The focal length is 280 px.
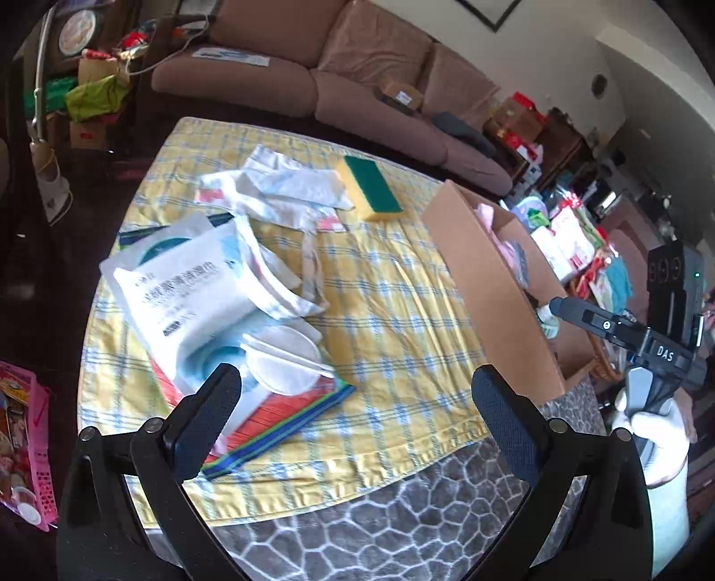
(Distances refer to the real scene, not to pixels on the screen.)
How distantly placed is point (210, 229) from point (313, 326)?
134 mm

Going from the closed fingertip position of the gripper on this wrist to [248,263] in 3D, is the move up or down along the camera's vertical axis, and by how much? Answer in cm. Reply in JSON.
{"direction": "up", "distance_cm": 5.4}

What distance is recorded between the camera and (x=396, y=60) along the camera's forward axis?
1.070 meters

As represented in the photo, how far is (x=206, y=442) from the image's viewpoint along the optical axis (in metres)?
0.069

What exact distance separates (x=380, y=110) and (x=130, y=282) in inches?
42.09

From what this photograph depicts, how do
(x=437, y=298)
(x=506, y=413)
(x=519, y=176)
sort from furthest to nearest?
(x=519, y=176) > (x=437, y=298) > (x=506, y=413)

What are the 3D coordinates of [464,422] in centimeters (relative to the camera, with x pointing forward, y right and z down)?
(25.9, 11.8, 14.6)

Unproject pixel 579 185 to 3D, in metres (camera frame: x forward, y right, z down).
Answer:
(2.158, 2.503, -1.153)

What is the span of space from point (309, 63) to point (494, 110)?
1.662m

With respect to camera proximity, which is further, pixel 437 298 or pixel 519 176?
pixel 519 176

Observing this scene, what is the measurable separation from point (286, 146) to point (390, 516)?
52.2 centimetres

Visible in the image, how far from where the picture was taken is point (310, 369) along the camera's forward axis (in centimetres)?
19.8

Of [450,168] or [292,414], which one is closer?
[292,414]

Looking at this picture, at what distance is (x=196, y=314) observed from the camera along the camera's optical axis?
16.4 cm

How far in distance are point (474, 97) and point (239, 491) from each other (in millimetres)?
2004

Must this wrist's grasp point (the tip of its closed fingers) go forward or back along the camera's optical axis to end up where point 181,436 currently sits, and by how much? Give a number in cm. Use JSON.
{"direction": "back", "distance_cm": 7.3}

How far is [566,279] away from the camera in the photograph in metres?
0.609

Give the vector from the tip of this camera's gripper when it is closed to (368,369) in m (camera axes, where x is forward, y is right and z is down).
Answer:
(0.119, 0.013, 0.040)

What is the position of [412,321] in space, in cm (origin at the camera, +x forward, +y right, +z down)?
(31.2, 6.6, 3.7)

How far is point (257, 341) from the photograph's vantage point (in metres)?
0.186

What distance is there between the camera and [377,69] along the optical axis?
1.077 meters

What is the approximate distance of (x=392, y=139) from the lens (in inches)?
38.63

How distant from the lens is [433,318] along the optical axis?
0.330 m

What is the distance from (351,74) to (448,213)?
115.7cm

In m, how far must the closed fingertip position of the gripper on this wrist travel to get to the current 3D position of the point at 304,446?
0.105

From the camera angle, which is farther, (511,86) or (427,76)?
(511,86)

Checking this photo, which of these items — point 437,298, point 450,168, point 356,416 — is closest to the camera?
point 356,416
